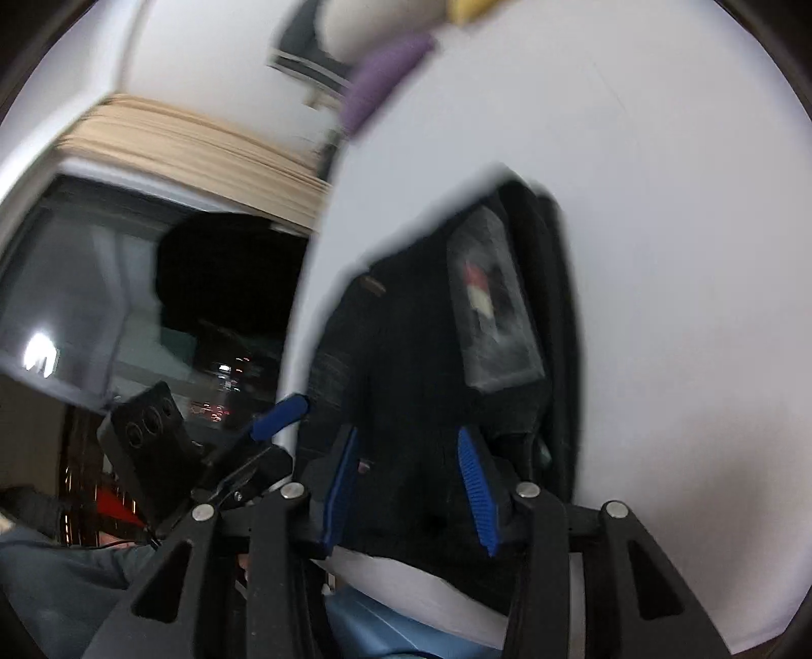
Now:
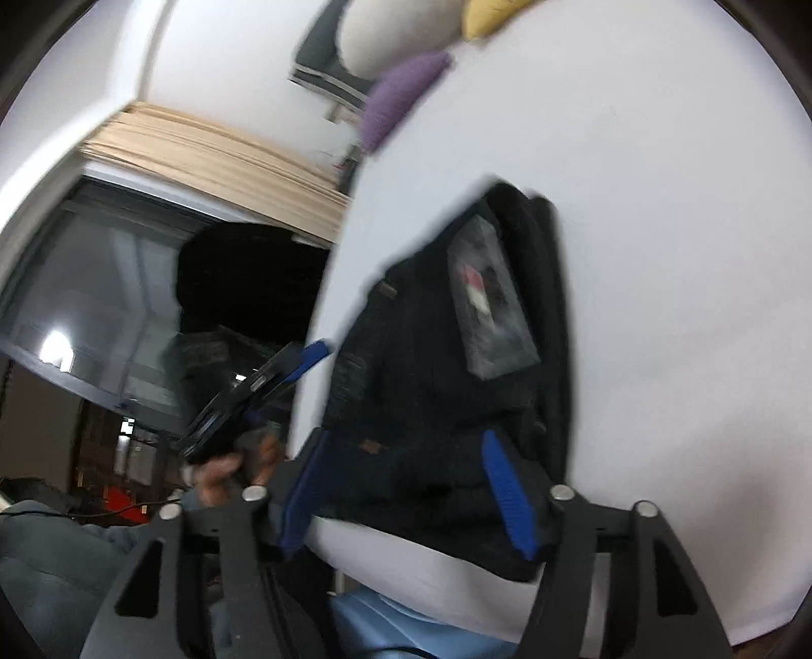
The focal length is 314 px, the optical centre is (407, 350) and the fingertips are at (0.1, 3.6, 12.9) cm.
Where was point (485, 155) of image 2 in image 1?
[480, 144]
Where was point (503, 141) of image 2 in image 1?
[501, 129]
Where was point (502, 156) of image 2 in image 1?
[500, 146]
